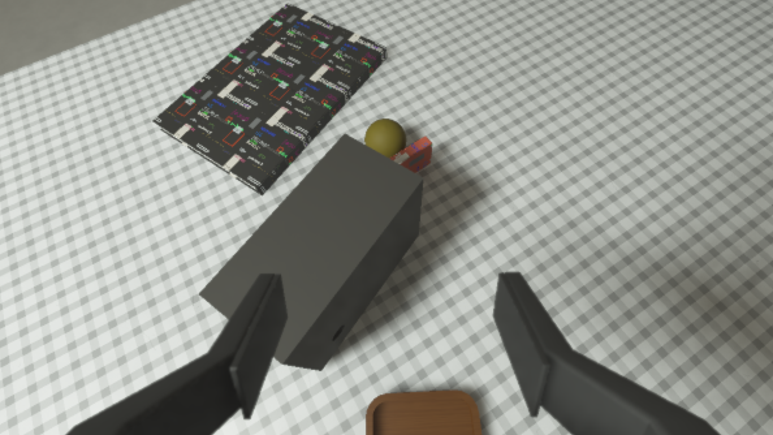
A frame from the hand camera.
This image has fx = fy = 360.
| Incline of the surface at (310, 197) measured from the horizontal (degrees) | 0° |
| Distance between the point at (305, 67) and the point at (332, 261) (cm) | 26.9 cm |
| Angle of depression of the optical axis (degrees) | 65° |
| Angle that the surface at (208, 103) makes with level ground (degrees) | 0° |
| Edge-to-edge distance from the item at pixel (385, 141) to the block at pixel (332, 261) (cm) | 3.7 cm |
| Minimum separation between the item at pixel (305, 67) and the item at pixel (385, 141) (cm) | 5.3 cm |
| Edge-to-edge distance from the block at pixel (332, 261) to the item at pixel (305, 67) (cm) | 8.0 cm |
